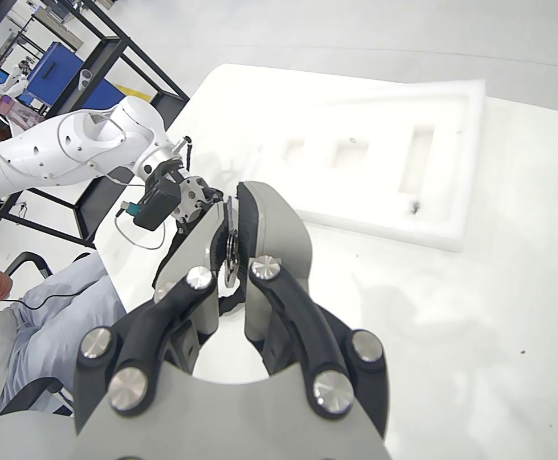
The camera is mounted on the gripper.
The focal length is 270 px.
The Euclidean distance from the surface at [469, 82] to the surface at [402, 332] measures 0.306 m.
In camera coordinates, the surface at [402, 332] has a depth of 0.321 m.
In camera coordinates, the surface at [159, 161] has a depth of 0.383 m.
